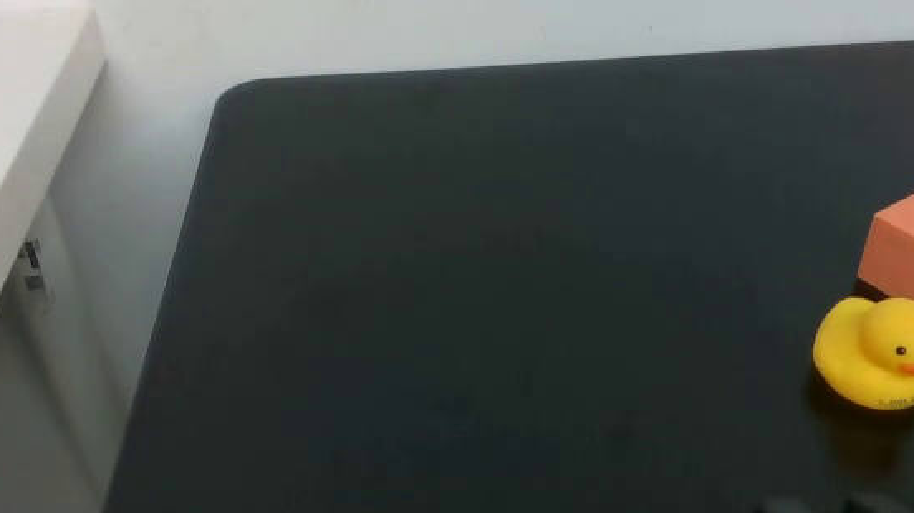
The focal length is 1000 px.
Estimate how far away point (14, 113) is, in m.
0.565
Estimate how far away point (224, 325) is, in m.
0.472
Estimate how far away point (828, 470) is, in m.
0.398
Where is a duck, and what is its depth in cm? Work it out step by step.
Location: (880, 356)
Opposite edges: (874, 409), (878, 302)
Apparent span = √((878 - 874)² + (409 - 302)²) = 107 px
Actual span ≈ 4.6 cm
Distance from the camera = focal length × actual span / apparent span = 1000 × 4.6 / 107 = 43.0 cm
